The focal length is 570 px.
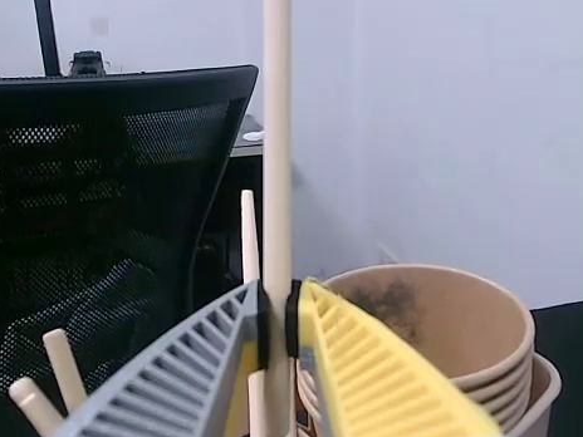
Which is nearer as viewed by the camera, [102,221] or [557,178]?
[102,221]

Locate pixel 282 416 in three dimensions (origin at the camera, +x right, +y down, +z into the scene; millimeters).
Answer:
(-2, 46, 137)

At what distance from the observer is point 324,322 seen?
11.4 cm

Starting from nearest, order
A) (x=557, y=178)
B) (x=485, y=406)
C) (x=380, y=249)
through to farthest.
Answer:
1. (x=485, y=406)
2. (x=557, y=178)
3. (x=380, y=249)

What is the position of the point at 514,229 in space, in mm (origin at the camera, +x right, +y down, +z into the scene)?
(380, 18, 968)

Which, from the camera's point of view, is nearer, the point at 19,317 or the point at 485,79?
the point at 19,317

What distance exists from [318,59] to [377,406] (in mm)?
1431

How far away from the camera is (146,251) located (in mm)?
572

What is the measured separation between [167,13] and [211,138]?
1057mm

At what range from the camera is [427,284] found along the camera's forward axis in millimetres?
205

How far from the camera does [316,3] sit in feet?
4.633

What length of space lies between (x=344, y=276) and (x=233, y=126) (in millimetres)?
395

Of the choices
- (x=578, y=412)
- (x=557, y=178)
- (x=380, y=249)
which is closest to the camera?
(x=578, y=412)

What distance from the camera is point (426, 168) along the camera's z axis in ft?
3.904

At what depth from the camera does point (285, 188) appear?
0.418 feet

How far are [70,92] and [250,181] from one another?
0.875 m

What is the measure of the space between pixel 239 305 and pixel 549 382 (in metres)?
0.111

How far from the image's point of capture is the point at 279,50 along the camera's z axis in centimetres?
12.3

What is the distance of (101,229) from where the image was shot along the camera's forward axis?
0.529 metres

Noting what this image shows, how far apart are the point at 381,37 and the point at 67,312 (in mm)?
992

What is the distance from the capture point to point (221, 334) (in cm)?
11.0

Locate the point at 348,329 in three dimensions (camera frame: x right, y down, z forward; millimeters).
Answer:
(11, 21, 110)

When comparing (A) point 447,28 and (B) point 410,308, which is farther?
(A) point 447,28
